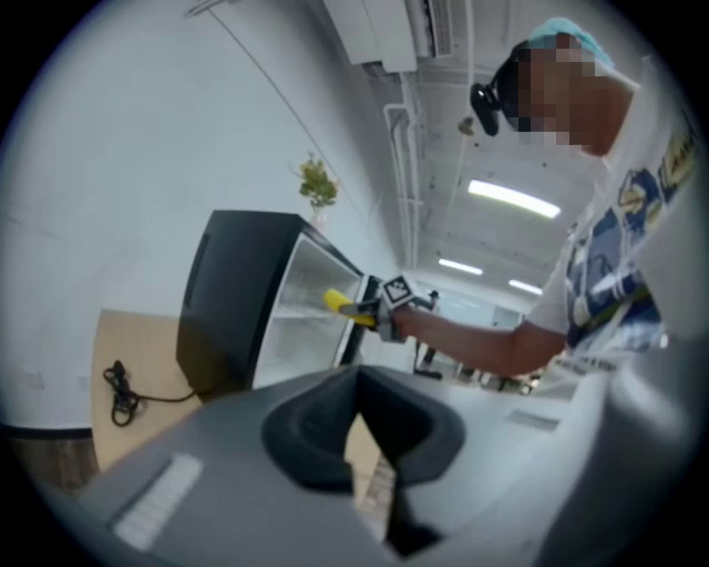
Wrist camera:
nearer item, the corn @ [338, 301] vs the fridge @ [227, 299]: the fridge
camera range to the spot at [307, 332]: 0.627 metres
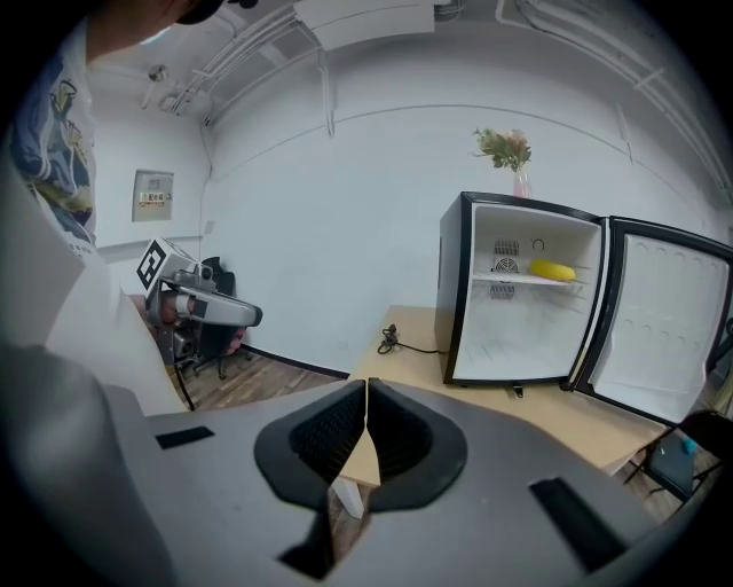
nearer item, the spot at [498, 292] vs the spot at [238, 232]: the spot at [498, 292]
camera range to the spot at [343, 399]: 0.084 metres
